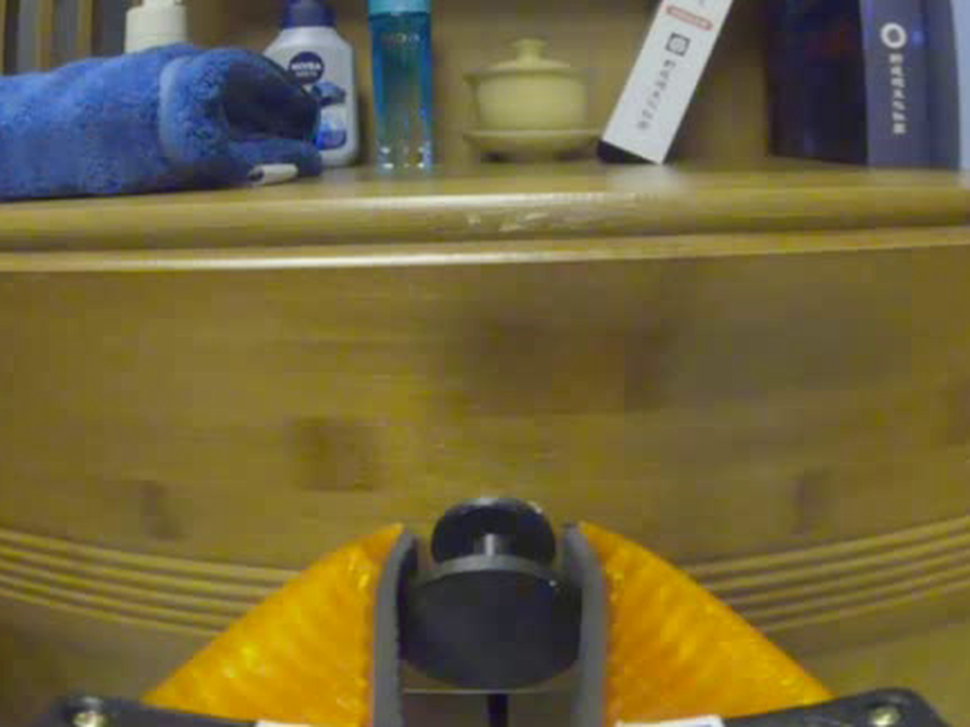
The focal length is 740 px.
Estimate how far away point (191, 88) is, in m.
0.24
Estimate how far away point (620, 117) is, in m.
0.36
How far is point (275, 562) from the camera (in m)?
0.17
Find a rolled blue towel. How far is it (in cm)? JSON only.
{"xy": [88, 124], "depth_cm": 22.9}
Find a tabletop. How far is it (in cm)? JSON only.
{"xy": [506, 205], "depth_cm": 17.5}
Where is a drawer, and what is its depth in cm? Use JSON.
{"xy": [483, 407], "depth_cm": 16.6}
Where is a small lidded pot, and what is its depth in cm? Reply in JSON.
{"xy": [528, 95], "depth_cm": 41.3}
